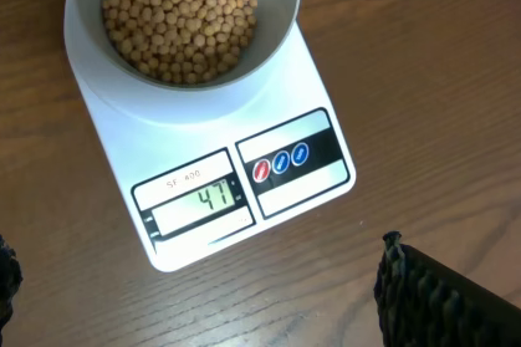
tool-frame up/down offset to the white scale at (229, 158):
down 6.5 cm
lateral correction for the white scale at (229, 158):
right
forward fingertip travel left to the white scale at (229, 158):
15.7 cm
